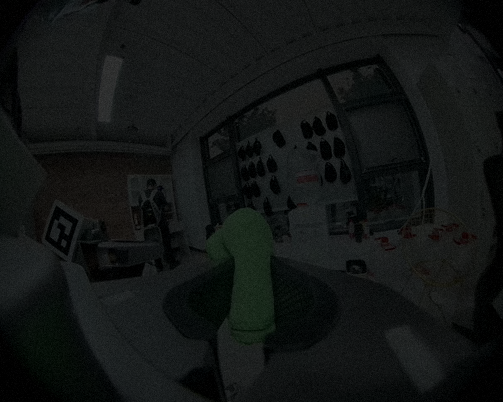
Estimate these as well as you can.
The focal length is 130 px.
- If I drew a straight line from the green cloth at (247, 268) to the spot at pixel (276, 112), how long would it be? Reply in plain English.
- Straight line: 2.14 m.
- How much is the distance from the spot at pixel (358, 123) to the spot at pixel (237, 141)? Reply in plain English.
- Best guess: 1.86 m.
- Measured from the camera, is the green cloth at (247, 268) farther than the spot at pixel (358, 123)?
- nope
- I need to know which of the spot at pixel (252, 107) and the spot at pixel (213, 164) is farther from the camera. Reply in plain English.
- The spot at pixel (213, 164), it's more distant.
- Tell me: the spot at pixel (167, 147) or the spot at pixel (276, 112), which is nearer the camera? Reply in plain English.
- It's the spot at pixel (276, 112).
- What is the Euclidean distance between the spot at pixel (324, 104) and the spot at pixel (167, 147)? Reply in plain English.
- Estimated: 3.41 m.
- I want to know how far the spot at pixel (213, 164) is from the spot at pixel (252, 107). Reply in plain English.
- Looks like 1.32 m.
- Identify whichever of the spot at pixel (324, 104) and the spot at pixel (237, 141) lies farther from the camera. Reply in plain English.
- The spot at pixel (237, 141) sits farther back.
